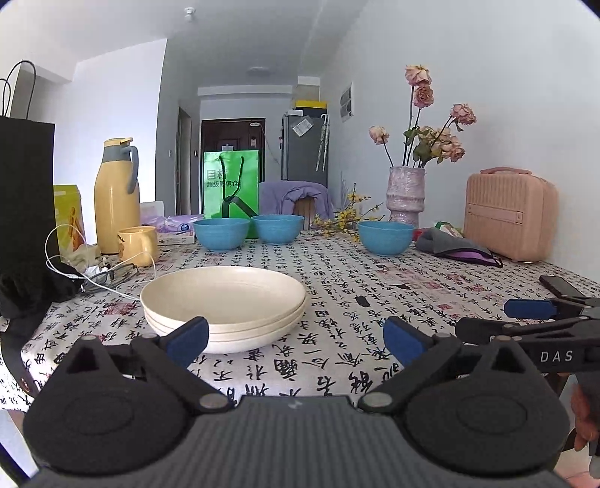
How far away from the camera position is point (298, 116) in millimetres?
3166

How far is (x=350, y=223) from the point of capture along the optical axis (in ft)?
2.96

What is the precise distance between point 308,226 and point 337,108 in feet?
6.42

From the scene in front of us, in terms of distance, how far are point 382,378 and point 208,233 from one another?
1.701ft

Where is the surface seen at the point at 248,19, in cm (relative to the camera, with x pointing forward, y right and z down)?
(212.6, -50.0, -237.9)

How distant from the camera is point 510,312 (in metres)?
0.21

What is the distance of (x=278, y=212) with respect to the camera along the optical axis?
148.9cm

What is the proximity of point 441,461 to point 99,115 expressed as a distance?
143.13 inches

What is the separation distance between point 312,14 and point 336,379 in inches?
119.72

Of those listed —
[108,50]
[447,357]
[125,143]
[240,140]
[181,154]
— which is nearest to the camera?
[447,357]

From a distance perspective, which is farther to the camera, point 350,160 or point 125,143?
point 350,160

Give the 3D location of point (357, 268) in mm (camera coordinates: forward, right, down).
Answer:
(554, 121, 37)

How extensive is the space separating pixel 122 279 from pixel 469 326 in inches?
20.48

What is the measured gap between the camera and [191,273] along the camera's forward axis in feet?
1.25

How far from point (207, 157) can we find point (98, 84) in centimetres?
305.2

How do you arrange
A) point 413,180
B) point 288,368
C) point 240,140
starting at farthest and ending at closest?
point 240,140
point 413,180
point 288,368

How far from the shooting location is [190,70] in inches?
130.29

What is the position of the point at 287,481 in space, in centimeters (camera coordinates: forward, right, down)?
(3.6, -0.2, 3.9)

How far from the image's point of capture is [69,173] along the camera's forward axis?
243.2 cm

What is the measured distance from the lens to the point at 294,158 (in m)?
3.31

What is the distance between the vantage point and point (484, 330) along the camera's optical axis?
0.516ft

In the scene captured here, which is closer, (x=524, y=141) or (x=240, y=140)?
(x=524, y=141)

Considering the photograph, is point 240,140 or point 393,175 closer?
point 393,175
